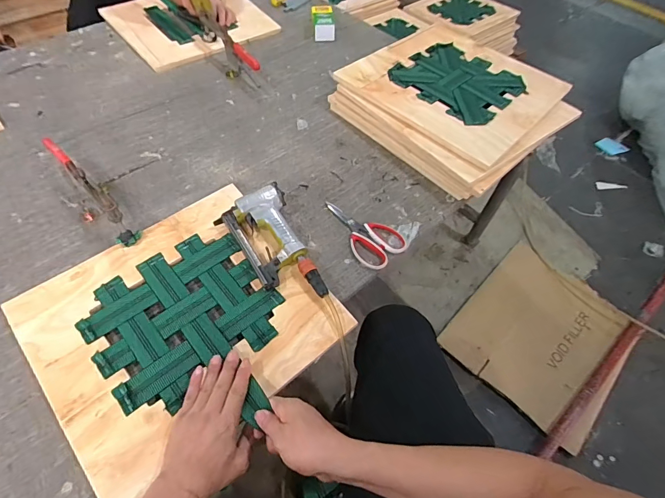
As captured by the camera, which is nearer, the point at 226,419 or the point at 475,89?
the point at 226,419

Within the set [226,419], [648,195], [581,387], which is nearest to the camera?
[226,419]

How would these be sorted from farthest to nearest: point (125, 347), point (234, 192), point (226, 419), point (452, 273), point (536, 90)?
point (452, 273) > point (536, 90) > point (234, 192) > point (125, 347) > point (226, 419)

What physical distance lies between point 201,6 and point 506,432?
57.49 inches

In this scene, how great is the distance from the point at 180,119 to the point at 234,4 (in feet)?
1.903

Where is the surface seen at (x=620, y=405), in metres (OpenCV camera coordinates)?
(0.857, 0.467, 1.114)

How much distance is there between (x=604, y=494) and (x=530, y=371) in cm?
86.9

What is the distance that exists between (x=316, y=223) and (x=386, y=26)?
4.809ft

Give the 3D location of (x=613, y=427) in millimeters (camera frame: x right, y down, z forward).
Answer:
(751, 477, 999)

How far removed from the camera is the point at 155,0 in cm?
121.7

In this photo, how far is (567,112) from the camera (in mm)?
866

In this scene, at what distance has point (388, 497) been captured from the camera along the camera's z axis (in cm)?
42.8

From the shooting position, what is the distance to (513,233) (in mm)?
1430

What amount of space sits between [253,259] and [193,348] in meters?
0.173

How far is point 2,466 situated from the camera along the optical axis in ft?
1.653

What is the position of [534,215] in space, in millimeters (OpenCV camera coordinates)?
(794, -131, 1470)

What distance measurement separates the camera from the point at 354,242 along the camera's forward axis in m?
0.731

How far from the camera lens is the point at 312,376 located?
111.2 centimetres

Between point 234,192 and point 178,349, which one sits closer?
point 178,349

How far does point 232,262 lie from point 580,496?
1.874ft

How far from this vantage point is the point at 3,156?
32.39 inches

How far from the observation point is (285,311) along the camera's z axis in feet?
2.069

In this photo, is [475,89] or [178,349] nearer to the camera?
[178,349]
